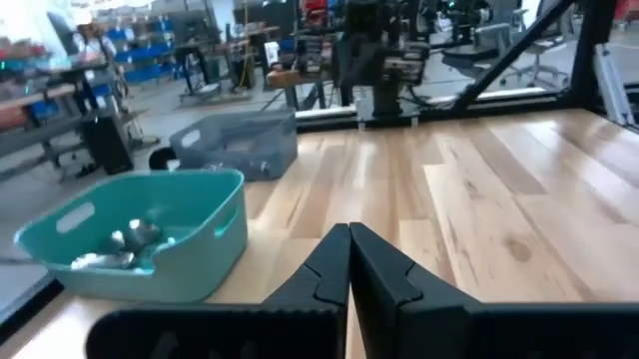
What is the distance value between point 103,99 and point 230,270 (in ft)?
15.089

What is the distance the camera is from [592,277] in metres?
0.264

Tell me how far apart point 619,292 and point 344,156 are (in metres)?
0.394

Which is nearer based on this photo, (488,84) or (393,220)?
(393,220)

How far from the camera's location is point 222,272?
321 millimetres

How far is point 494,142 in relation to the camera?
20.72 inches

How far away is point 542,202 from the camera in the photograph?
1.196ft

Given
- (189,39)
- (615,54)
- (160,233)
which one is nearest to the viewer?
(160,233)

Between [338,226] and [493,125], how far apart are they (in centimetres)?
59.4

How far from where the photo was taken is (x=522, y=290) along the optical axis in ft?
0.863

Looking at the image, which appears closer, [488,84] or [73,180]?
[488,84]

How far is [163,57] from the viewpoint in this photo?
4784 millimetres

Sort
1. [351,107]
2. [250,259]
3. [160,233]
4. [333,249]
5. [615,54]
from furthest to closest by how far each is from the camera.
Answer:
[351,107] > [615,54] > [160,233] > [250,259] > [333,249]

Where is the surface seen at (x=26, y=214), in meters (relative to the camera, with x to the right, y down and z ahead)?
(-2.378, 0.262, 2.579)

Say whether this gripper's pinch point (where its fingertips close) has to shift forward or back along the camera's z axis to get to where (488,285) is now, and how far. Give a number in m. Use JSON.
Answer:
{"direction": "forward", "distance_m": 0.164}

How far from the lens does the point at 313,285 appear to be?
0.063 m

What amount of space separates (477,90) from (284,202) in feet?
1.488

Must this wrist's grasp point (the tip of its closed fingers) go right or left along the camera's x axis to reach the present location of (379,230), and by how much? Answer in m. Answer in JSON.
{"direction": "right", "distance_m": 0.055}

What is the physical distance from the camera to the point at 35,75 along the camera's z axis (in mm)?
3269

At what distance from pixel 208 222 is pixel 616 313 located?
0.930 ft

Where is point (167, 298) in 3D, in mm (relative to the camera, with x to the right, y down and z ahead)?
(-141, 107, 294)

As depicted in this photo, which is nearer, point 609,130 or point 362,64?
point 362,64

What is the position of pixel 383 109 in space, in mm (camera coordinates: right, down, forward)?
(127, -150, 663)

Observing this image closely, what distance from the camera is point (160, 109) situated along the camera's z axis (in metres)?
4.894

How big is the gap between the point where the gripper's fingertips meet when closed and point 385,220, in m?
0.278

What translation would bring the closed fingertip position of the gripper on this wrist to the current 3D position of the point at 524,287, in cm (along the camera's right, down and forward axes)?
(15.8, 6.8, 15.6)

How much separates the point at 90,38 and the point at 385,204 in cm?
504.0
